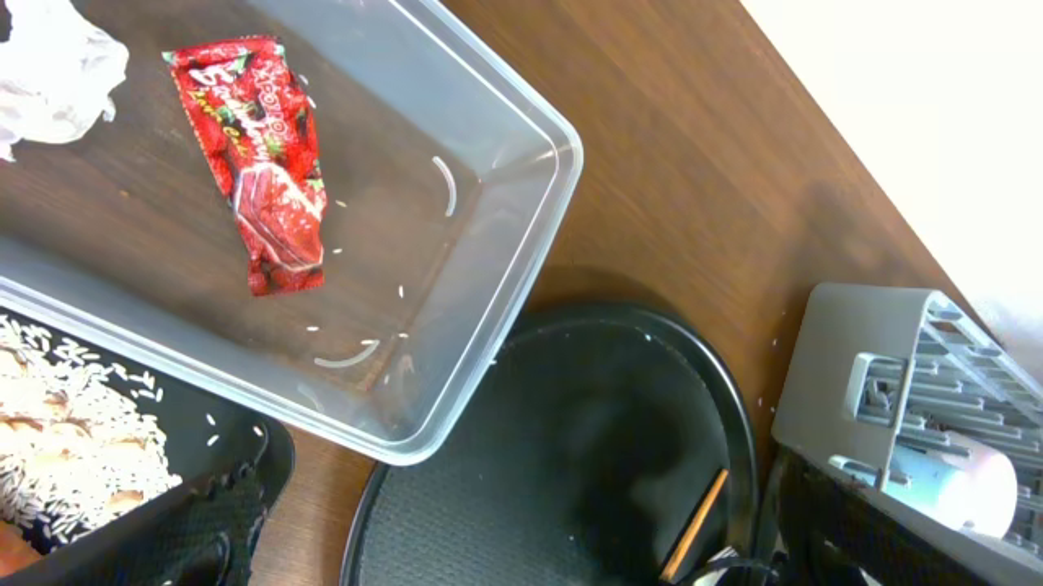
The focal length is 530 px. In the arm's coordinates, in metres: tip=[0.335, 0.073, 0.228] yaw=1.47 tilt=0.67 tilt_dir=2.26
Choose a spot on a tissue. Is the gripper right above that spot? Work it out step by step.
Tissue: pixel (62, 59)
Where the gripper would land: (320, 351)
Error right in the picture: about -0.113 m
Error up in the picture: about 0.138 m
Picture right, in the arm's axes = (cos(yaw), sin(yaw)) = (cos(1.47), sin(1.47)) = (0.101, 0.995)
Picture up, in the arm's axes = (-sin(yaw), cos(yaw)) = (-0.995, 0.101)
Move = error right * picture right + error up * picture up = -0.113 * (0.101, 0.995) + 0.138 * (-0.995, 0.101) = (-0.149, -0.098) m
Target = tip + move = (0.335, 0.073) + (-0.149, -0.098) = (0.186, -0.025) m
Distance to move = sqrt((-0.149)^2 + (-0.098)^2) = 0.178 m
Lined up (within 0.02 m)? 0.178 >= 0.02, so no
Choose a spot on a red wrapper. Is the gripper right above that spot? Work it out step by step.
Red wrapper: pixel (245, 98)
Where the gripper would land: (320, 351)
Error right in the picture: about -0.041 m
Error up in the picture: about 0.135 m
Picture right, in the arm's axes = (cos(yaw), sin(yaw)) = (cos(1.47), sin(1.47)) = (0.101, 0.995)
Picture up, in the arm's axes = (-sin(yaw), cos(yaw)) = (-0.995, 0.101)
Move = error right * picture right + error up * picture up = -0.041 * (0.101, 0.995) + 0.135 * (-0.995, 0.101) = (-0.138, -0.027) m
Target = tip + move = (0.335, 0.073) + (-0.138, -0.027) = (0.197, 0.046) m
Distance to move = sqrt((-0.138)^2 + (-0.027)^2) = 0.141 m
Lined up (within 0.02 m)? 0.141 >= 0.02, so no
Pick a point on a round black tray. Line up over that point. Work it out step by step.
Round black tray: pixel (551, 498)
Where the gripper would land: (320, 351)
Error right in the picture: about 0.159 m
Error up in the picture: about -0.115 m
Picture right, in the arm's axes = (cos(yaw), sin(yaw)) = (cos(1.47), sin(1.47)) = (0.101, 0.995)
Picture up, in the arm's axes = (-sin(yaw), cos(yaw)) = (-0.995, 0.101)
Move = error right * picture right + error up * picture up = 0.159 * (0.101, 0.995) + (-0.115) * (-0.995, 0.101) = (0.130, 0.147) m
Target = tip + move = (0.335, 0.073) + (0.130, 0.147) = (0.465, 0.220) m
Distance to move = sqrt(0.130^2 + 0.147^2) = 0.196 m
Already lined up (within 0.02 m)? 0.196 >= 0.02, so no
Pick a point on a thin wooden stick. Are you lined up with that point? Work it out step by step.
Thin wooden stick: pixel (678, 554)
Where the gripper would land: (320, 351)
Error right in the picture: about 0.288 m
Error up in the picture: about -0.186 m
Picture right, in the arm's axes = (cos(yaw), sin(yaw)) = (cos(1.47), sin(1.47)) = (0.101, 0.995)
Picture up, in the arm's axes = (-sin(yaw), cos(yaw)) = (-0.995, 0.101)
Move = error right * picture right + error up * picture up = 0.288 * (0.101, 0.995) + (-0.186) * (-0.995, 0.101) = (0.214, 0.268) m
Target = tip + move = (0.335, 0.073) + (0.214, 0.268) = (0.549, 0.341) m
Distance to move = sqrt(0.214^2 + 0.268^2) = 0.343 m
Lined up (within 0.02 m)? 0.343 >= 0.02, so no
